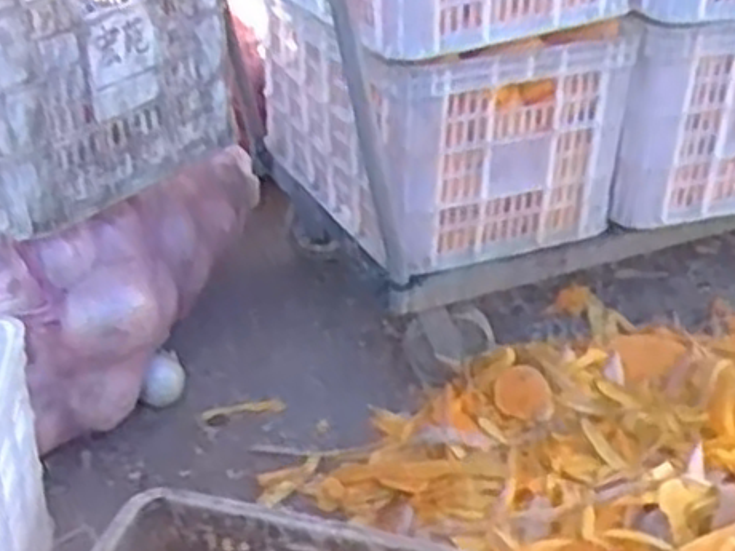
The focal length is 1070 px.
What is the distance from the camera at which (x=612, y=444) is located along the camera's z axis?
138.2 cm

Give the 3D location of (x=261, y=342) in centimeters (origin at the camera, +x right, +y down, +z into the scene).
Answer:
(-15.5, 9.8, 155.6)

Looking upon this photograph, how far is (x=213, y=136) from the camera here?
1.327 metres

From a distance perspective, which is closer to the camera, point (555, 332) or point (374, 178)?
point (374, 178)

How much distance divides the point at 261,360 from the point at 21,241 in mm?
441

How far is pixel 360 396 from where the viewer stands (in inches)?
58.91

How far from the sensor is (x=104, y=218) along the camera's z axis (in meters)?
1.242

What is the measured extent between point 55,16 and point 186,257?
1.367 ft

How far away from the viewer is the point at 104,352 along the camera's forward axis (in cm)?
125.1

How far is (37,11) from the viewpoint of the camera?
108.2cm

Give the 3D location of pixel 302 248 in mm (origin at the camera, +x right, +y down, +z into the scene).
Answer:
(-107, -44, 1765)

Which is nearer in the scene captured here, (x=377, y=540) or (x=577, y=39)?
(x=377, y=540)

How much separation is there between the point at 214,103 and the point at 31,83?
23.8cm

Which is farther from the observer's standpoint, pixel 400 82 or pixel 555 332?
pixel 555 332

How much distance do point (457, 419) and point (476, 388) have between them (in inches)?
1.95

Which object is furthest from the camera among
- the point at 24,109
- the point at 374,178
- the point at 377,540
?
the point at 374,178

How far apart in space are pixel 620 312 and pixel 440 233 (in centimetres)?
47.8

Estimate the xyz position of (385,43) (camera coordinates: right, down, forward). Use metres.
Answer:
(0.020, -0.268, 1.257)

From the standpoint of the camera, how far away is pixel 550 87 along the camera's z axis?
135.2cm

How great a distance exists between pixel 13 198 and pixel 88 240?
0.100 m

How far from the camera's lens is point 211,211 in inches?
64.53

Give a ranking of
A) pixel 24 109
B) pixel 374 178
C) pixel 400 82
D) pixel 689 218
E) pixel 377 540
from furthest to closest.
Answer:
pixel 689 218 → pixel 374 178 → pixel 400 82 → pixel 24 109 → pixel 377 540

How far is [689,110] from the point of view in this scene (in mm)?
1436
